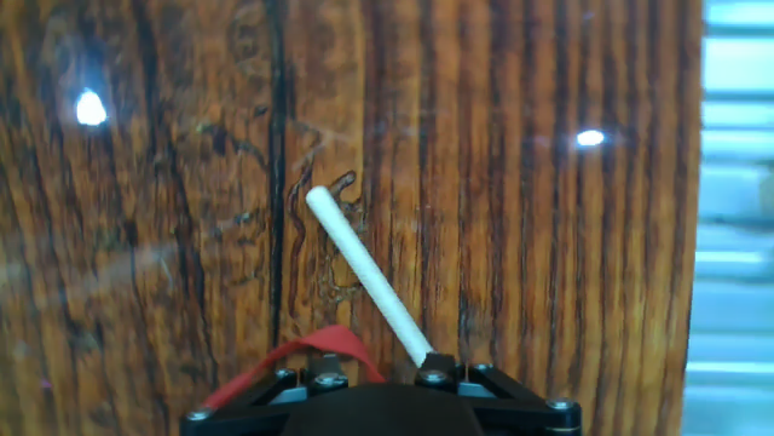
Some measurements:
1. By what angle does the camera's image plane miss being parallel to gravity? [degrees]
78 deg
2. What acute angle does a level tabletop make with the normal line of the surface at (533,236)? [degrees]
90 deg
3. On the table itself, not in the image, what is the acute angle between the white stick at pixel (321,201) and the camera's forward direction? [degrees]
35 deg
